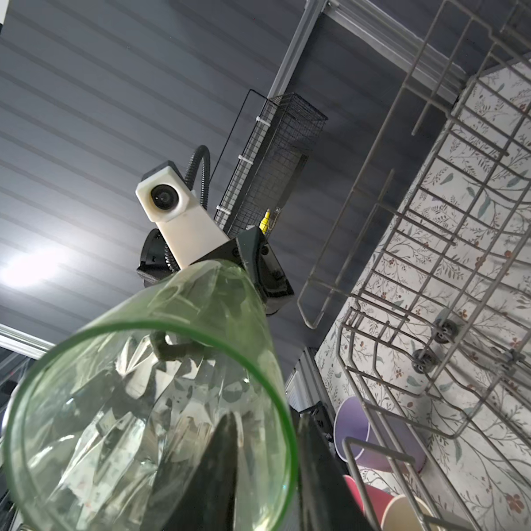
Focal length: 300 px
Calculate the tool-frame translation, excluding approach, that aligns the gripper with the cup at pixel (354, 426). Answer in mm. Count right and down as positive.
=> (133, 316)
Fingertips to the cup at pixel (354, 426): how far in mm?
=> 410
